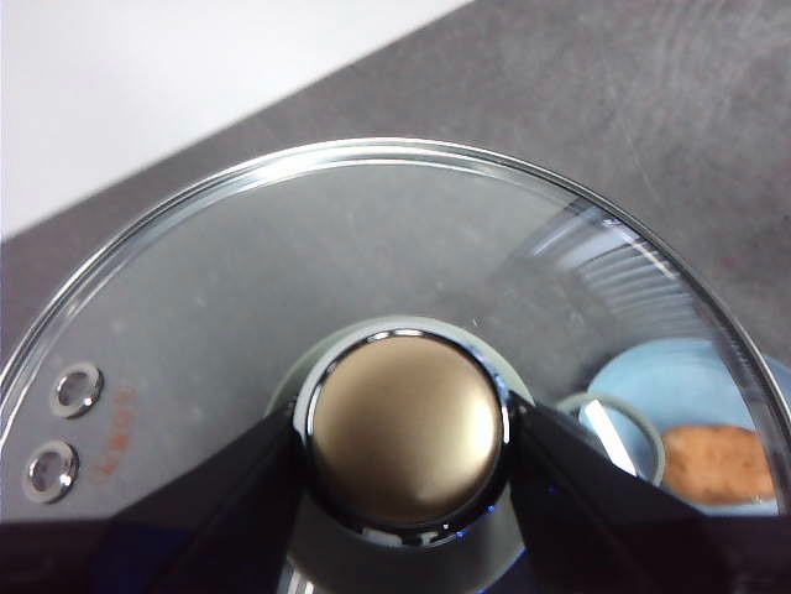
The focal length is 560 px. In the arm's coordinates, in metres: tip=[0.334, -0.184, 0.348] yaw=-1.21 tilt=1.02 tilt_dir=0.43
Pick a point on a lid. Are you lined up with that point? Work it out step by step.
Lid: pixel (372, 373)
Where the gripper would land if lowered vertically: (404, 411)
Offset right in the image ≈ -0.003 m
Offset up in the image ≈ -0.006 m, after correcting for the viewing angle (in raw pixels, the point is above the landing spot)
Image right, in the arm's axes = (cos(yaw), sin(yaw)) = (cos(-1.21), sin(-1.21)) = (0.353, -0.936)
Image up, in the arm's axes = (-sin(yaw), cos(yaw)) = (0.936, 0.353)
Move = offset right × image right + offset up × image up = -0.003 × (0.353, -0.936) + (-0.006) × (0.936, 0.353) = (-0.007, 0.001) m
New position = tip + move = (0.334, -0.184) + (-0.007, 0.001) = (0.327, -0.183) m
Length of the move = √((-0.007)² + 0.001²) = 0.007 m
Lined up (within 0.02 m)? 0.007 < 0.02, so yes
